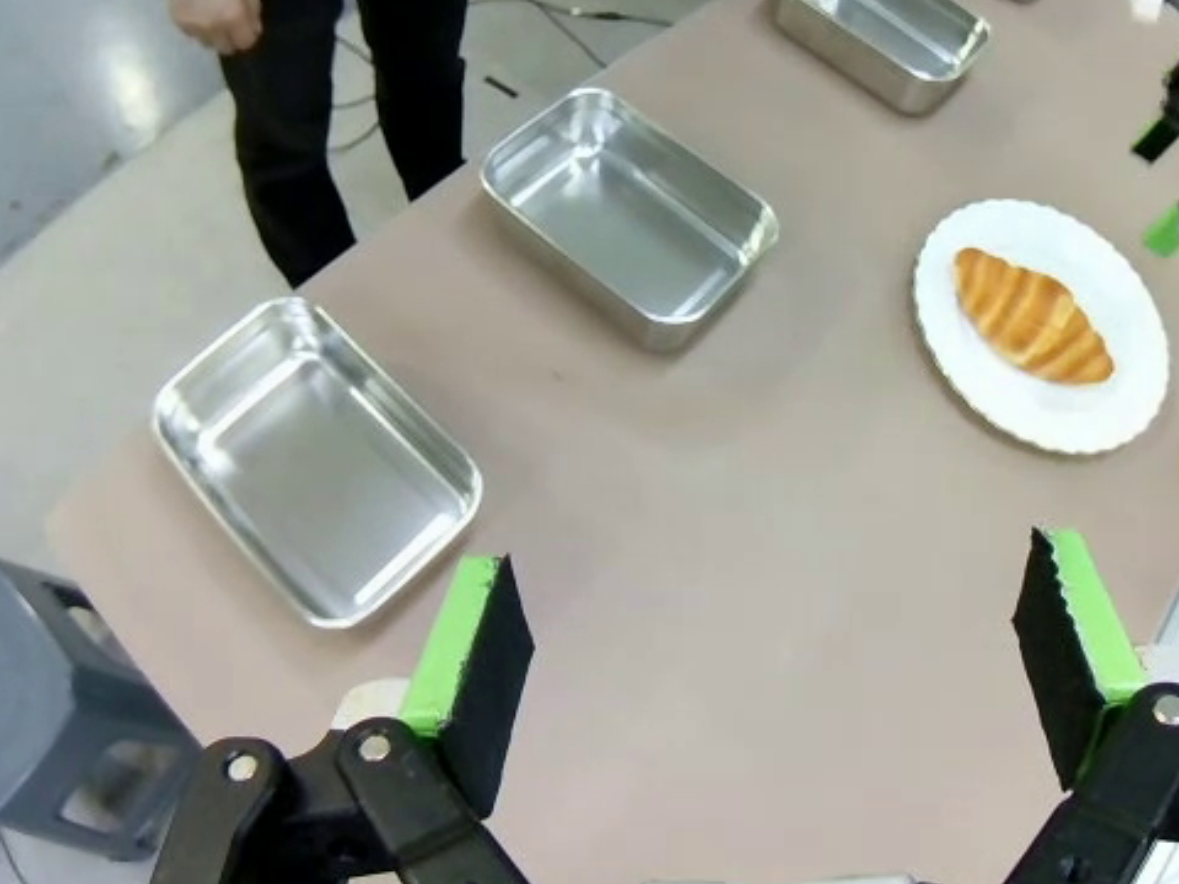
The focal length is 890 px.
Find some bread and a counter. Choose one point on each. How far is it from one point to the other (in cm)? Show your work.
Bread: pixel (1030, 315), depth ≈ 62.2 cm
Counter: pixel (755, 465), depth ≈ 56.3 cm
Gap across the image ≈ 22.7 cm
Depth gap = 62.2 − 56.3 = 5.9 cm
Total distance = √(gap across the image² + depth gap²) = √(22.7² + 5.9²) = 23.5 cm
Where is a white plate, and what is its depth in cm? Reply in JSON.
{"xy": [1000, 403], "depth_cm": 60.5}
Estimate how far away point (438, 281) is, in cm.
58.3
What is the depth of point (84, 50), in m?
1.722
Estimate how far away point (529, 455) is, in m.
0.537
